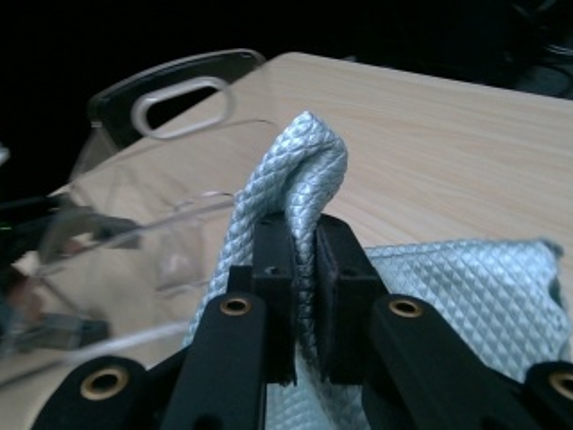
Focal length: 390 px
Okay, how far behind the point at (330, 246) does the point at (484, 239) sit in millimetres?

213 millimeters

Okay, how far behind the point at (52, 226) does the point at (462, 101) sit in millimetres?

181 millimeters

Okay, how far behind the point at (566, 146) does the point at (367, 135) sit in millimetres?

79 millimeters

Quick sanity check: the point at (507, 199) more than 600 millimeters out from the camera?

no

